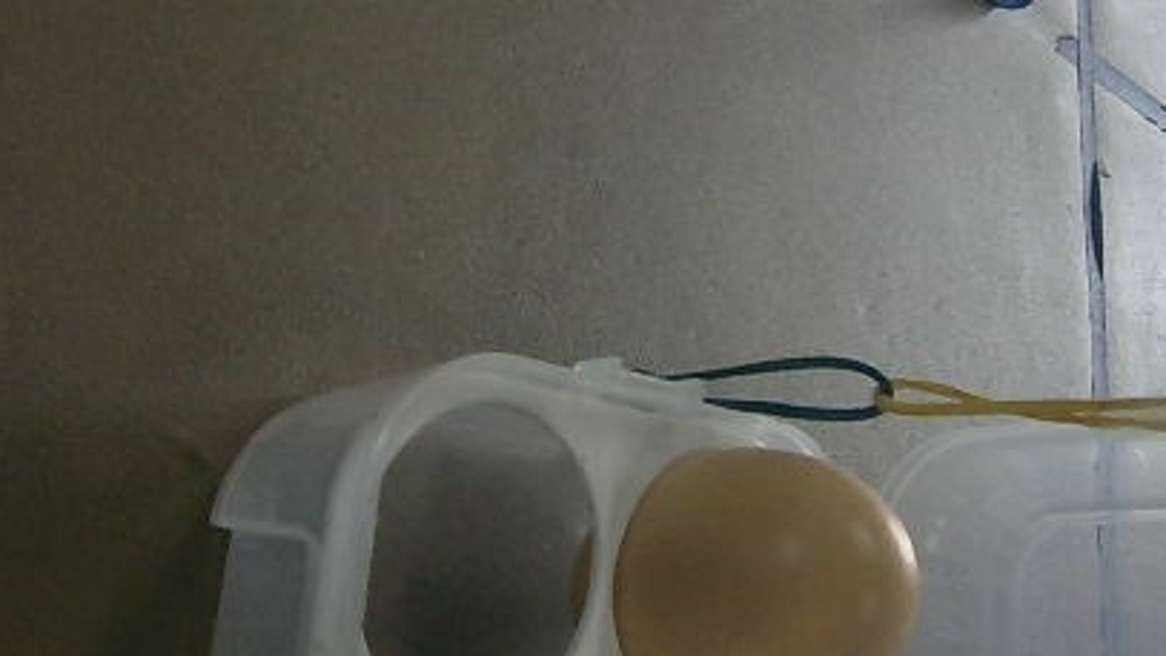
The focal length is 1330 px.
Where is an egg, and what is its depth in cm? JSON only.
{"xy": [763, 571], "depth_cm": 19.6}
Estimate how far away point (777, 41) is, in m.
0.312
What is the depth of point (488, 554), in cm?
21.7
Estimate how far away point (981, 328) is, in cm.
36.6
